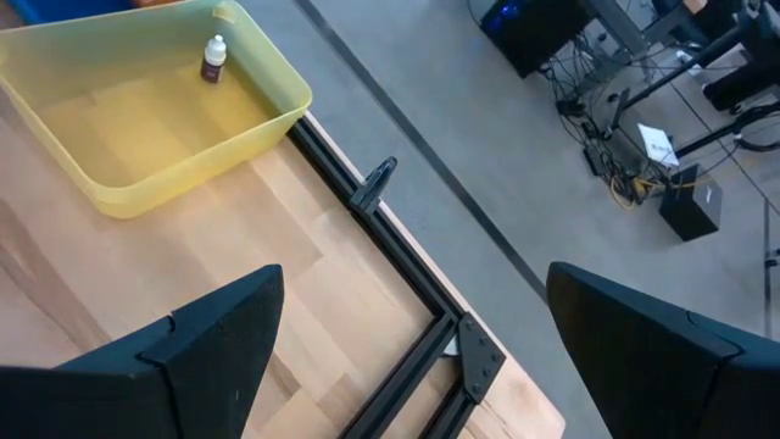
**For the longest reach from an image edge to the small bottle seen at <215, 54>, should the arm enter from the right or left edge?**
Right

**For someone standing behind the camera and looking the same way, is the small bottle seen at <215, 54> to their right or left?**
Left

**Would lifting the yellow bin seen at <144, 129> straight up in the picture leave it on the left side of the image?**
Yes

